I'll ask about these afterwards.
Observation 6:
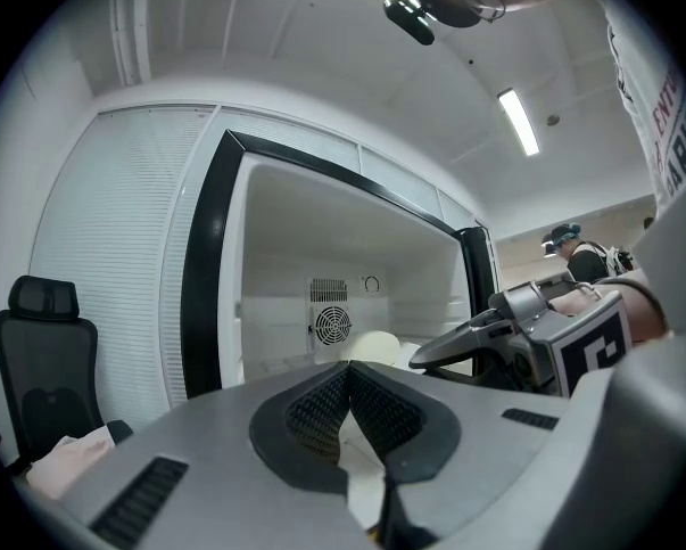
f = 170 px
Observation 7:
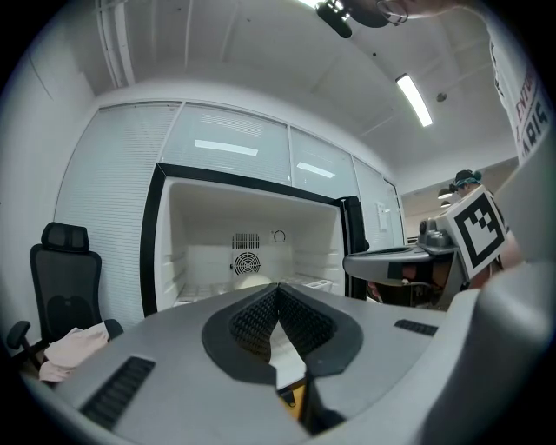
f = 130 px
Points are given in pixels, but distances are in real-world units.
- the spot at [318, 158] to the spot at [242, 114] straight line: 93 centimetres
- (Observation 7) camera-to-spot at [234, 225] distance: 38 centimetres
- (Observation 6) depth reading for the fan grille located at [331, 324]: 33 centimetres
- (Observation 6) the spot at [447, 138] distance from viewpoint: 183 centimetres
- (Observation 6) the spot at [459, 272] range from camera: 29 centimetres
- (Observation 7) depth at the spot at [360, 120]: 191 centimetres
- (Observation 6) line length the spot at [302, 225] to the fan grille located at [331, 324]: 21 centimetres
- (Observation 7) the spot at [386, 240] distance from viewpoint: 184 centimetres
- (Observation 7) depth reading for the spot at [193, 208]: 23 centimetres
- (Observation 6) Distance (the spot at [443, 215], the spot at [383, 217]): 195 centimetres
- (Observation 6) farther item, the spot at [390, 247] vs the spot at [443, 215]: the spot at [443, 215]
